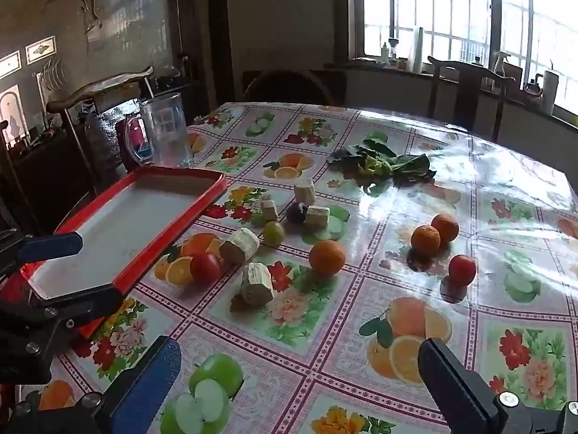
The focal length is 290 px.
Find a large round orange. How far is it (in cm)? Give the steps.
Pixel: (327, 257)
Opposite edges: (317, 273), (336, 242)
Size in the image = √((336 - 317)² + (273 - 242)²) = 36 px
Actual size ≈ 3.5 cm
Distance = focal length × actual size / size in the image = 290 × 3.5 / 36 = 28.2 cm
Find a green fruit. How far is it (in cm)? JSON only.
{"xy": [219, 367], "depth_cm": 21.4}
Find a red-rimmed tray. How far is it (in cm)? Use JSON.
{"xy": [141, 214], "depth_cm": 39.0}
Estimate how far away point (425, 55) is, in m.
1.238
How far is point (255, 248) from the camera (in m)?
0.300
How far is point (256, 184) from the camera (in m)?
0.438
